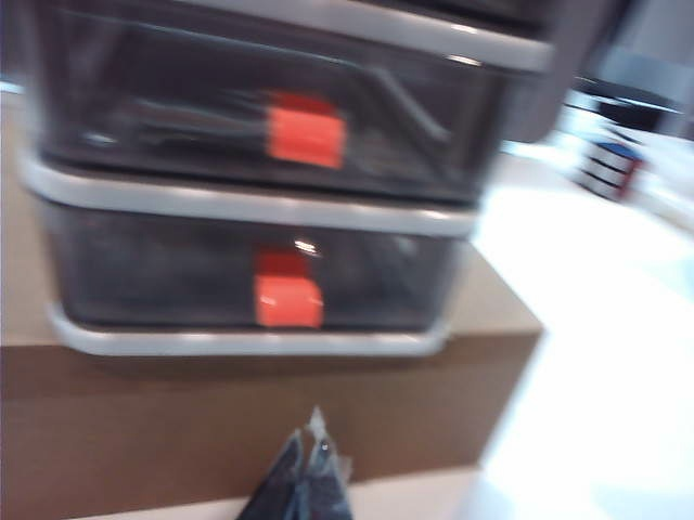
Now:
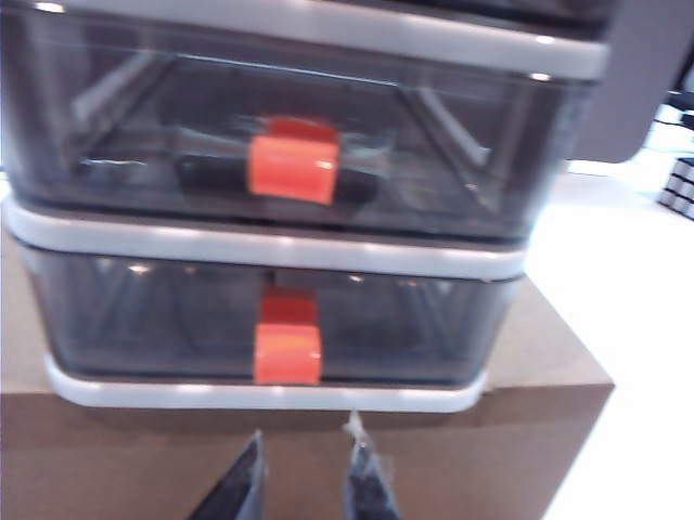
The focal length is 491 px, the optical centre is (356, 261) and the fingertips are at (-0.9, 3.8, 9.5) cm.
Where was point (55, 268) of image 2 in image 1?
[73, 223]
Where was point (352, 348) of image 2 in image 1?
[334, 299]
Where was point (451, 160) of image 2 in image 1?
[412, 136]
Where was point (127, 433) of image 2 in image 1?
[130, 381]
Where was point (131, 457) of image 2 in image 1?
[132, 404]
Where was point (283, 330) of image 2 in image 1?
[283, 282]
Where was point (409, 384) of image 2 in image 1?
[383, 330]
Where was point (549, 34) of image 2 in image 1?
[503, 31]
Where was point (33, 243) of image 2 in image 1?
[56, 199]
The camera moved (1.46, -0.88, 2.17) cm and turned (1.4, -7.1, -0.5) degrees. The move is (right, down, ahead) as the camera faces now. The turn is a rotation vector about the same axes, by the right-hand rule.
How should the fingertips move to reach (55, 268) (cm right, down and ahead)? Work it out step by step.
Match in image 1: (73, 223)
Lens distortion: small
With the camera's turn undone = (73, 223) rotated by (-1.4, 7.1, 0.5) degrees = (150, 235)
Shift in x = 150 − 55 = 95 px
Pixels from centre = 150 − 356 = -206 px
Depth = (focal length × move right − pixels from centre × move ahead) ÷ shift = (491 × 1.46 − (-206) × 2.17) ÷ 95 = (716.86 − (-447.02)) ÷ 95 = 1163.88 ÷ 95 = 12.3 cm
Right of the camera = (x − centre x) × depth ÷ focal length = (55 − 356) × 12.3 ÷ 491 = -7.5 cm
Down from the camera = (y − centre y) × depth ÷ focal length = (268 − 261) × 12.3 ÷ 491 = 0.2 cm
From the fingertips = (right, down, depth) − fingertips = (-7.5, 0.2, 12.3) − (-0.9, 3.8, 9.5) = (-6.6, -3.6, 2.8) cm
Is that point where the fingertips would close? no
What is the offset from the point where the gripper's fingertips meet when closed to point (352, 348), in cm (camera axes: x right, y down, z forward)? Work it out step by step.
Match in image 1: (334, 299)
Lens distortion: small
With the camera's turn undone = (334, 299) rotated by (-1.4, 7.1, 0.5) degrees = (395, 311)
Shift in x = 395 − 352 = 43 px
Pixels from centre = 395 − 356 = 39 px
Depth = (focal length × move right − pixels from centre × move ahead) ÷ shift = (491 × 1.46 − 39 × 2.17) ÷ 43 = (716.86 − 84.63) ÷ 43 = 632.23 ÷ 43 = 14.7 cm
Right of the camera = (x − centre x) × depth ÷ focal length = (352 − 356) × 14.7 ÷ 491 = -0.1 cm
Down from the camera = (y − centre y) × depth ÷ focal length = (348 − 261) × 14.7 ÷ 491 = 2.6 cm
From the fingertips = (right, down, depth) − fingertips = (-0.1, 2.6, 14.7) − (-0.9, 3.8, 9.5) = (0.8, -1.2, 5.2) cm
Is that point where the fingertips would close? no
